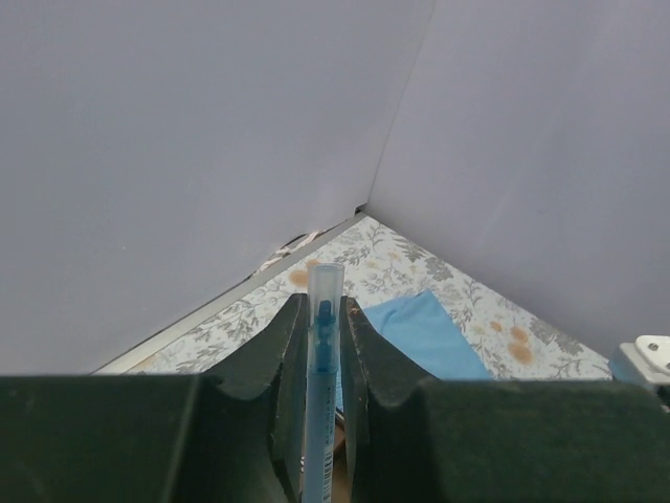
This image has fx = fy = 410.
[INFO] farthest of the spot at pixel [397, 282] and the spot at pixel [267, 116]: The spot at pixel [397, 282]
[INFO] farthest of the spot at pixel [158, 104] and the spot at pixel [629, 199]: The spot at pixel [629, 199]
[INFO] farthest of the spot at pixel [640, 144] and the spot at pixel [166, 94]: The spot at pixel [640, 144]
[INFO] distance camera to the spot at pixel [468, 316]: 26 in
